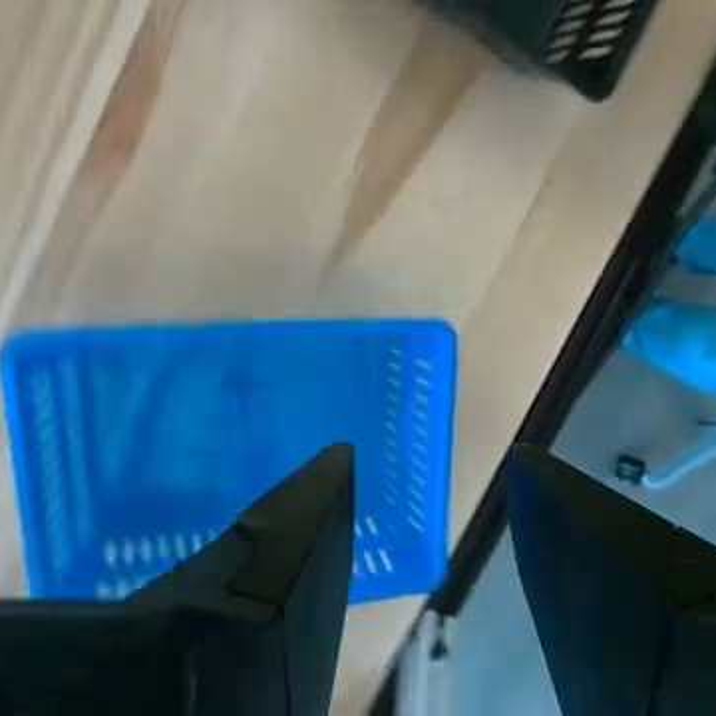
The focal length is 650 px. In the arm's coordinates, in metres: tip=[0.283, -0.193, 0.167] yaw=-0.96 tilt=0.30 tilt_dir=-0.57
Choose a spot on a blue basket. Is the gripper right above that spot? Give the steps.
Blue basket: pixel (231, 448)
Where the gripper would land: (290, 313)
Error right in the picture ≈ -0.029 m
Error up in the picture ≈ -0.058 m
Picture right, in the arm's axes = (cos(yaw), sin(yaw)) = (cos(-0.96), sin(-0.96)) = (0.574, -0.819)
Picture up, in the arm's axes = (-sin(yaw), cos(yaw)) = (0.819, 0.574)
Move = error right × picture right + error up × picture up = -0.029 × (0.574, -0.819) + (-0.058) × (0.819, 0.574) = (-0.064, -0.010) m
Target = tip + move = (0.283, -0.193) + (-0.064, -0.010) = (0.219, -0.203) m
Length of the move = √((-0.064)² + (-0.010)²) = 0.065 m
Lined up (within 0.02 m)? 0.065 ≥ 0.02, so no
